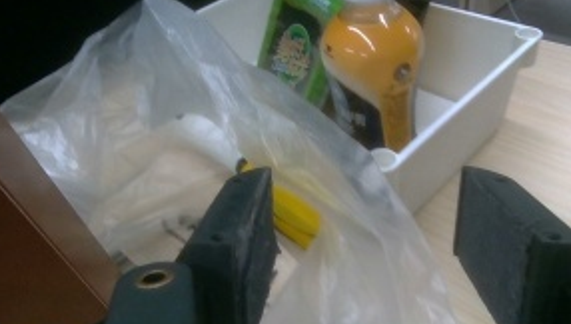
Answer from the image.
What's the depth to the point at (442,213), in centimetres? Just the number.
30.0
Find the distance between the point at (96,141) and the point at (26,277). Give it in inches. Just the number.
3.6
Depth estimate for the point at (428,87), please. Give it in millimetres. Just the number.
402
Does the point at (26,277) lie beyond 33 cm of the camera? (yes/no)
No
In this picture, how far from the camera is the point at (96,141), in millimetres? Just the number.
269
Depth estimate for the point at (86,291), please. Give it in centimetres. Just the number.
22.5
